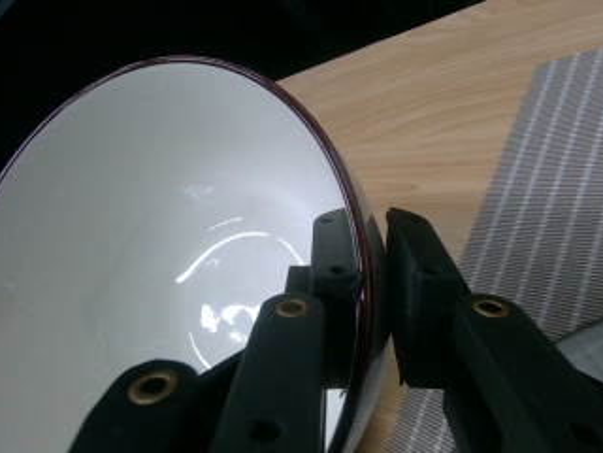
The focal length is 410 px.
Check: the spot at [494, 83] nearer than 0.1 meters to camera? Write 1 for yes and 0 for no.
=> 0
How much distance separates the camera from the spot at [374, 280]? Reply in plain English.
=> It's 0.084 meters away.
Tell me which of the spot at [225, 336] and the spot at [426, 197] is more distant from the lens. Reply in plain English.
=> Farther: the spot at [426, 197]
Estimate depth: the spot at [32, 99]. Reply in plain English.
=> 0.990 meters.
